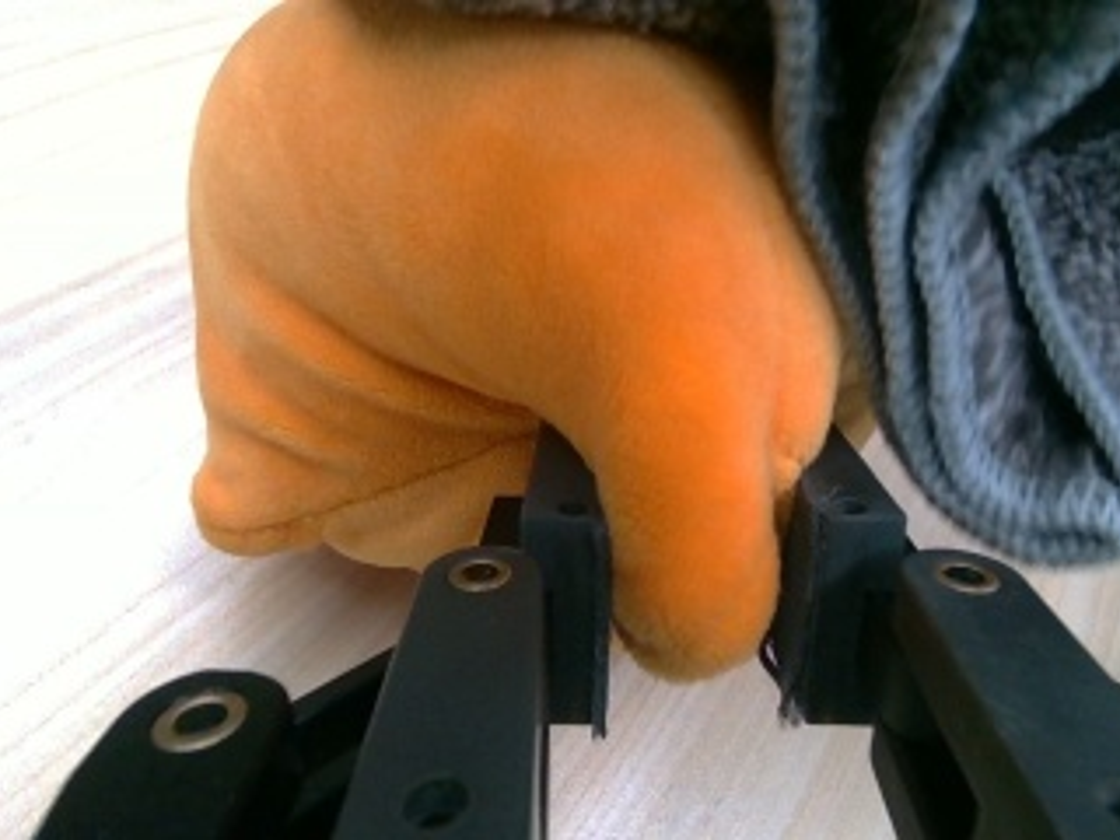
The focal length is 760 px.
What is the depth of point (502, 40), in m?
0.069
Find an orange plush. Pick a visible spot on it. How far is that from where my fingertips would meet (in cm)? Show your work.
Where the fingertips would meet: at (680, 470), depth ~ 11.4 cm
Orange plush: at (498, 250), depth ~ 7.2 cm
Forward = object depth - fingertip depth = 7.2 - 11.4 = -4.2 cm
Right of the fingertips ~ -2.1 cm
Down from the fingertips ~ -2.4 cm
Distance = sqrt(forward**2 + right**2 + down**2) = sqrt((-4.2)**2 + (-2.1)**2 + (-2.4)**2) = 5.3 cm
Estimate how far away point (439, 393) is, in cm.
9.2
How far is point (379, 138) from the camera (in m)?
0.073
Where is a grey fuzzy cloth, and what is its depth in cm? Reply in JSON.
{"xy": [1006, 225], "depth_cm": 8.3}
